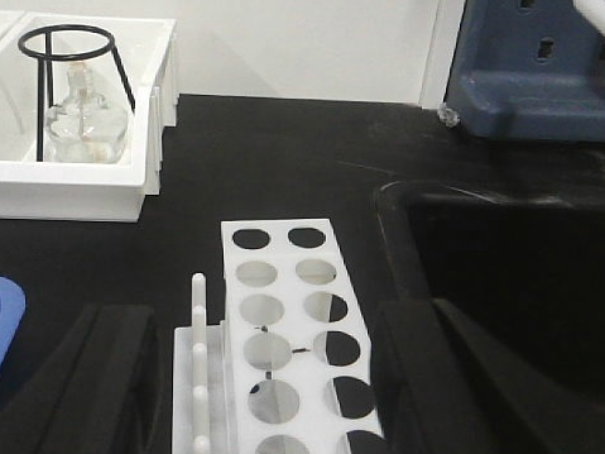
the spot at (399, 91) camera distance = 0.766 meters
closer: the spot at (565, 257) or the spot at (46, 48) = The spot at (46, 48)
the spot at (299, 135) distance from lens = 0.688 meters
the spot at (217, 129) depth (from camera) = 0.685 meters
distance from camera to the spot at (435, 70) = 0.740 meters
